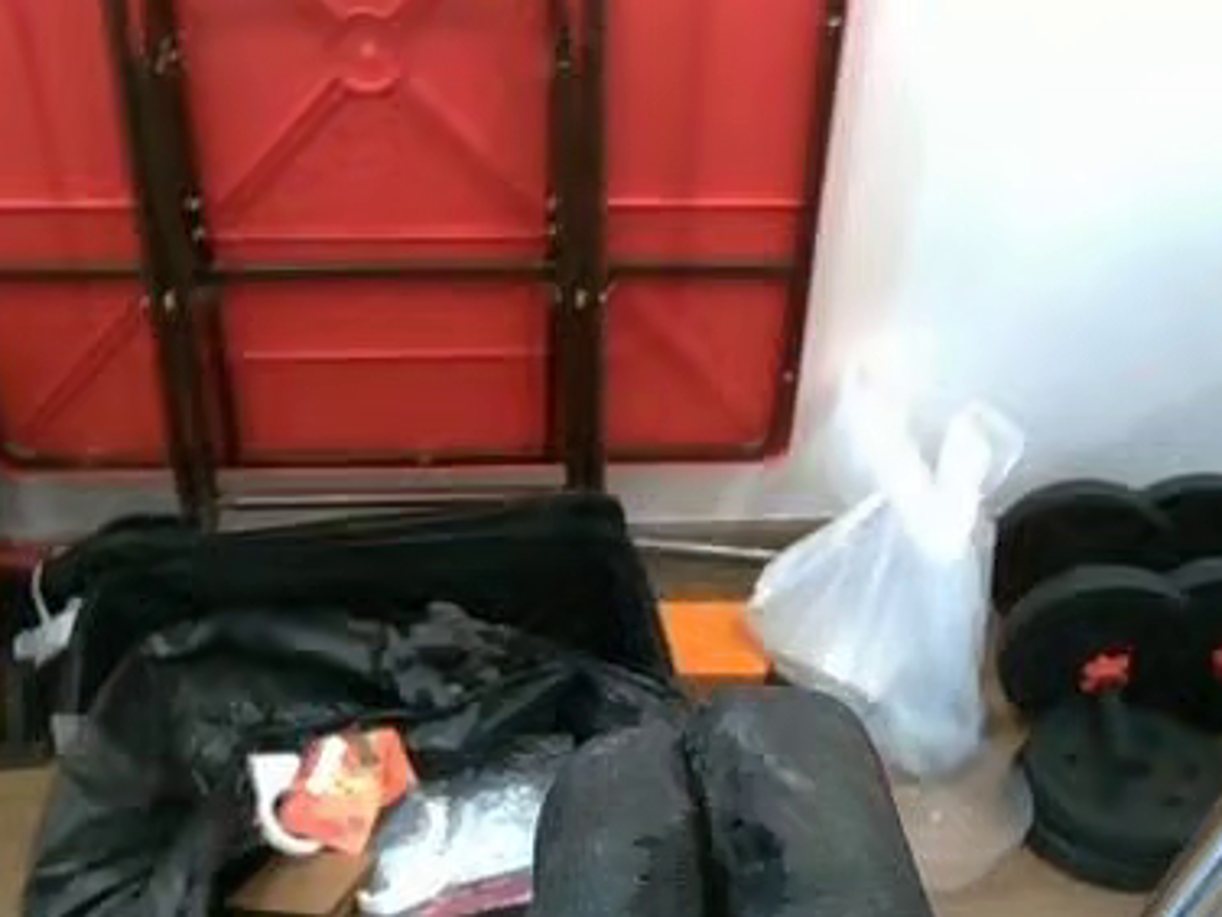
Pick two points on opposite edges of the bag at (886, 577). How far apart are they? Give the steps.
Physical span ~ 22.0 cm
Edges: (780, 555), (987, 599)
Span in pixels = sqrt((987 - 780)**2 + (599 - 555)**2) = 212 px
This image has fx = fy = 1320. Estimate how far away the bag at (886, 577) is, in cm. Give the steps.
Distance from the camera = focal length * physical span / span in pixels = 1320 * 22.0 / 212 = 137.0 cm
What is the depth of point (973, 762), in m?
1.340
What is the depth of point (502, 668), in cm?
113.2
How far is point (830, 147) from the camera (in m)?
1.343
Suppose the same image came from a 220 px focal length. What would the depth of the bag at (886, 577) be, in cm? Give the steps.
Distance from the camera = focal length * physical span / span in pixels = 220 * 22.0 / 212 = 22.8 cm
